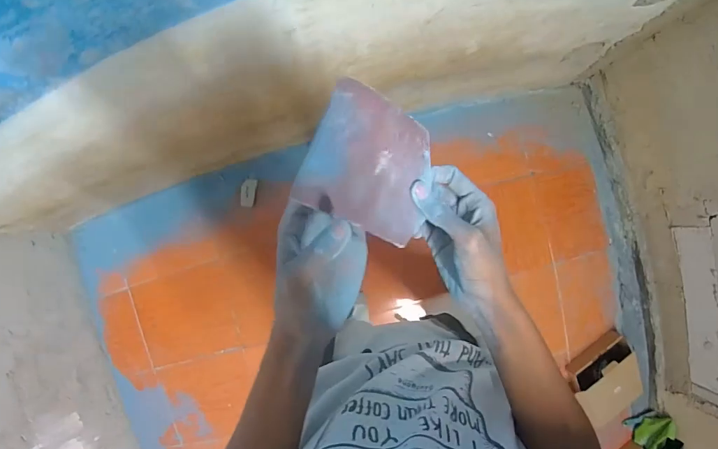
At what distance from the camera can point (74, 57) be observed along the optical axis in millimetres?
506

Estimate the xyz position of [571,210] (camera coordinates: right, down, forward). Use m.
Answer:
(0.826, -0.082, 1.534)

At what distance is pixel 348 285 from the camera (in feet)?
1.17

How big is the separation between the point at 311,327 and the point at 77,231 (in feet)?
5.04

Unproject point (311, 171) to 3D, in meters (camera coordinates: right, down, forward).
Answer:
(-0.034, -0.038, 0.308)

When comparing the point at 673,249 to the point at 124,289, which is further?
the point at 124,289

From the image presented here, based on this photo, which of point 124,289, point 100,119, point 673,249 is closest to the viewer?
point 100,119

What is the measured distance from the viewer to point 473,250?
35.1cm

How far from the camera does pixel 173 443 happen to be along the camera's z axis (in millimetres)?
1481

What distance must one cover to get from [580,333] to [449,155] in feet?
2.83

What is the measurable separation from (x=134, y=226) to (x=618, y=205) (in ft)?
6.21

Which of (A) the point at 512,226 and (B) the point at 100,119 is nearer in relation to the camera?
(B) the point at 100,119

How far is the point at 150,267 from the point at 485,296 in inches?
57.18

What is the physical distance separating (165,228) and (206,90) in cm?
84.5

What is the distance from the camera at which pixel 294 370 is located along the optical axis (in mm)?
350

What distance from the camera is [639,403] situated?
152.5cm

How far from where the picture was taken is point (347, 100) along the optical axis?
306mm

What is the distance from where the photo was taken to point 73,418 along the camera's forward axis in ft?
3.74

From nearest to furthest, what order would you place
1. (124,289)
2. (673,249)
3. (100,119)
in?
(100,119) < (673,249) < (124,289)

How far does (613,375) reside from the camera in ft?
4.49

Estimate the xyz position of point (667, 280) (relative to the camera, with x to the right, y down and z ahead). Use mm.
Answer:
(1196, 156, 1335)

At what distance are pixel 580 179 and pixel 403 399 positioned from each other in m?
1.45

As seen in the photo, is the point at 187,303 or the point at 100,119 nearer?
the point at 100,119
